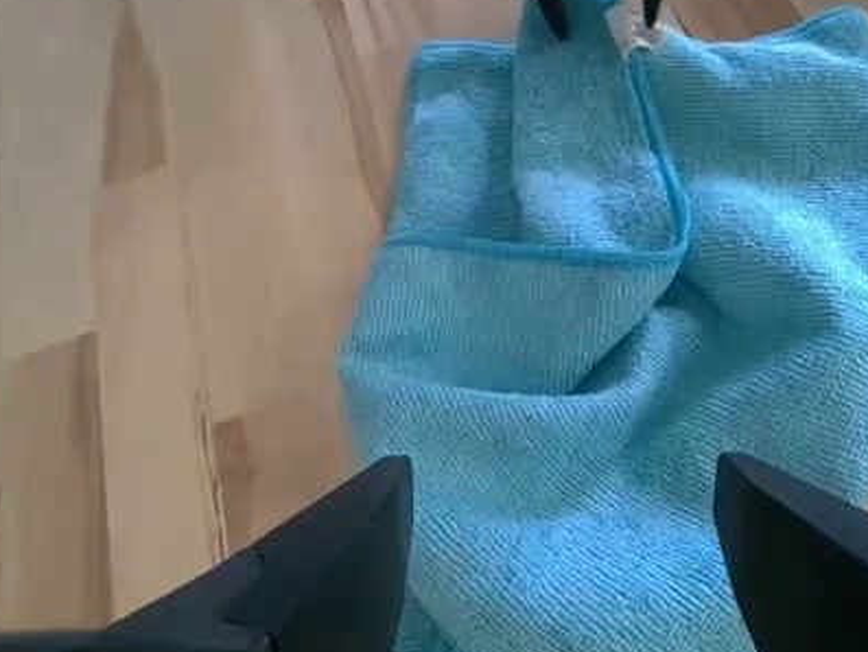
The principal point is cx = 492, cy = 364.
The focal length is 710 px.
camera frame (x right, y down, z forward): where is the white care tag relative to the fingertip point, in metres? -> (0.038, -0.139, 0.151)
